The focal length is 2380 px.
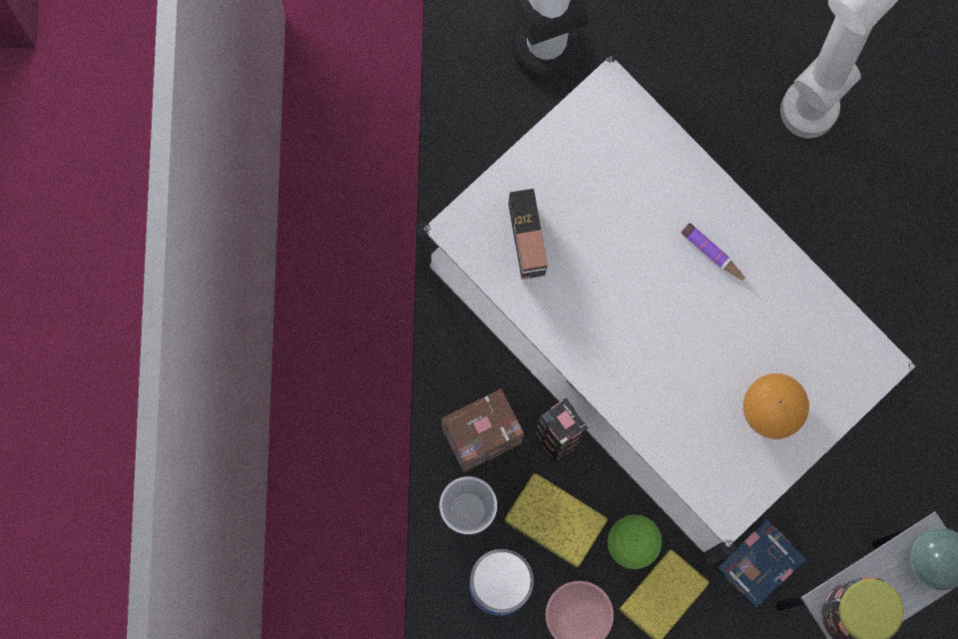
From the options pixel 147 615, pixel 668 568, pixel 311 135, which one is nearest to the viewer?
pixel 147 615

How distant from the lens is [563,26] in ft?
9.234

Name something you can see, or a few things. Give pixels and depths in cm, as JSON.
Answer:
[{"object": "box", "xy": [527, 234], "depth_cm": 267.7}, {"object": "marker", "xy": [712, 251], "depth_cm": 272.8}]

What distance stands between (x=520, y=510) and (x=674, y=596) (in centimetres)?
21.1

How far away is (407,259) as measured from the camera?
3888mm

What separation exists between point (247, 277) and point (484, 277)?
722 millimetres

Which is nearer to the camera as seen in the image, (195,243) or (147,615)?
(147,615)

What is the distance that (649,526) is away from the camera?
2852mm

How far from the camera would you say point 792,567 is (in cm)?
287.3

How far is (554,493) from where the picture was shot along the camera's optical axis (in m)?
2.874

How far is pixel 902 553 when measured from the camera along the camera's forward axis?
259.7 cm

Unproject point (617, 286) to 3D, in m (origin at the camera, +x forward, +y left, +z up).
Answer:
(2.737, -0.159, 0.038)

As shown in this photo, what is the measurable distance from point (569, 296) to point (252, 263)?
0.840 metres

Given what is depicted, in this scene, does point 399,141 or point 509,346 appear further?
point 399,141

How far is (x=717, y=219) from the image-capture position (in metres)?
2.751

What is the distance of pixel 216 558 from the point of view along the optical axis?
119.13 inches

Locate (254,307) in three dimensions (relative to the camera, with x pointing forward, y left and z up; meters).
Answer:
(3.507, 0.330, 0.018)

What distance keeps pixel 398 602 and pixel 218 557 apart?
31.10 inches
